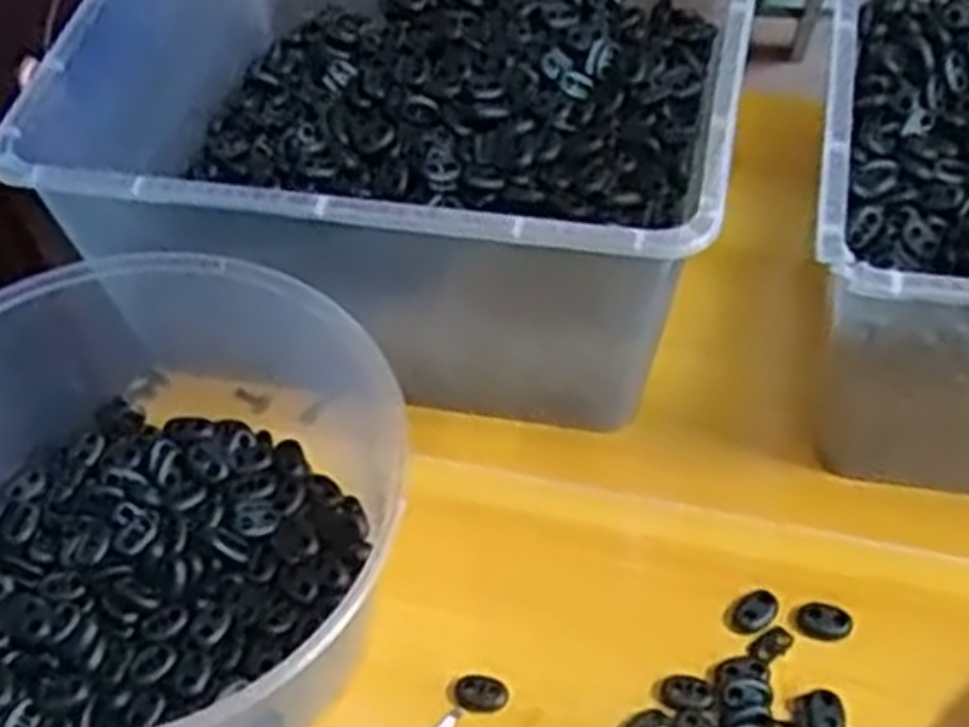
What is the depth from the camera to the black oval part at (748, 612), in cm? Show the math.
Opposite edges: (726, 612), (779, 612)
Physical span parallel to the image plane ≈ 2.2 cm
Apparent span = 779 − 726 = 53 px
Focal length ≈ 1190 px
Depth = focal length × physical span / apparent span = 1190 × 2.2 / 53 = 49.4 cm
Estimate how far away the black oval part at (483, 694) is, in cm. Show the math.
Opposite edges: (449, 694), (509, 694)
Physical span parallel to the image plane ≈ 2.5 cm
Apparent span = 509 − 449 = 60 px
Depth = focal length × physical span / apparent span = 1190 × 2.5 / 60 = 49.6 cm
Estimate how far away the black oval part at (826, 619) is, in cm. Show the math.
Opposite edges: (793, 613), (852, 629)
Physical span parallel to the image plane ≈ 2.5 cm
Apparent span = √((852 − 793)² + (629 − 613)²) = 61 px
Depth = focal length × physical span / apparent span = 1190 × 2.5 / 61 = 48.8 cm
